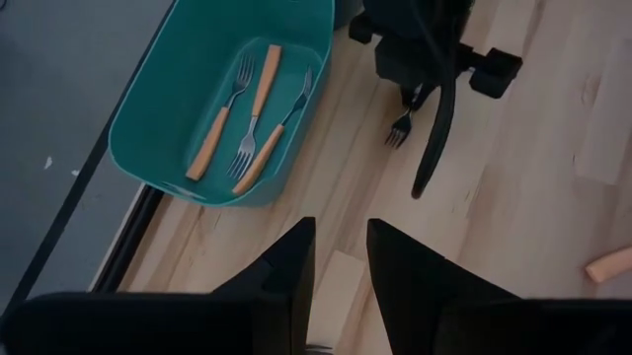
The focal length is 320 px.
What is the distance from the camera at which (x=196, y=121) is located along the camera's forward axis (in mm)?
446

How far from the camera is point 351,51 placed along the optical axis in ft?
1.482

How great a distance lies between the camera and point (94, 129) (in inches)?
60.62

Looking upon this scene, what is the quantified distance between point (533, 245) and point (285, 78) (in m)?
0.374

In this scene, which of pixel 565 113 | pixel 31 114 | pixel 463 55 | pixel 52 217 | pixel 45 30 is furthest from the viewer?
pixel 45 30

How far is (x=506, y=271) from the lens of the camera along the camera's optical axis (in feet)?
1.160

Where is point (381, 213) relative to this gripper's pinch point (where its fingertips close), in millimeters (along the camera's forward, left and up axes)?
(281, -67, -21)

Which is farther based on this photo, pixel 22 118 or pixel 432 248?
pixel 22 118

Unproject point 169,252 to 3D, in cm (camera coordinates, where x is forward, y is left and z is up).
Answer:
(42.4, 19.8, -9.6)

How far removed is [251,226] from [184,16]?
26.9 cm

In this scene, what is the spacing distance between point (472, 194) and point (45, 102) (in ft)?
6.781

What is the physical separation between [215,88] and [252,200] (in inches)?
8.34

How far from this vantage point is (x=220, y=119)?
445mm

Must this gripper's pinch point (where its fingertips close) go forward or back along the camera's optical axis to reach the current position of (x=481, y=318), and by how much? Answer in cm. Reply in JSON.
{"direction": "back", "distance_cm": 6.3}

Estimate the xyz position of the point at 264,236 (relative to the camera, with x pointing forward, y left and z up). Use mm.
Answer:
(408, 69, -71)

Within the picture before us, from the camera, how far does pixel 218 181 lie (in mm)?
430

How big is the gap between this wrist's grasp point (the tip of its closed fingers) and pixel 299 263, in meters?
0.041

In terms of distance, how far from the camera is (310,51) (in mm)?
450

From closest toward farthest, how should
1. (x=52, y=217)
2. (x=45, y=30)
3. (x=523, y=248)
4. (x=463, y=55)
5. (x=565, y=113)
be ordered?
(x=463, y=55) → (x=523, y=248) → (x=565, y=113) → (x=52, y=217) → (x=45, y=30)

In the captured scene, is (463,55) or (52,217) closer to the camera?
(463,55)

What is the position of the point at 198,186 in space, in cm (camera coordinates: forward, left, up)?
(42.5, 15.9, -0.8)

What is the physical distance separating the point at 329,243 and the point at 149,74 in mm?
287

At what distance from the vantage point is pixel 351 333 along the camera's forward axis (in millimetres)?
364

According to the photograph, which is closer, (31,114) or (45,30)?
(31,114)

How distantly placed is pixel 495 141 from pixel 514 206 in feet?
0.268

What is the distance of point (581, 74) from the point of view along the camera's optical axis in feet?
1.284

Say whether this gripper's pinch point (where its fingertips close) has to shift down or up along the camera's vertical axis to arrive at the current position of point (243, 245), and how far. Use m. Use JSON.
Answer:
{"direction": "down", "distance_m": 0.063}
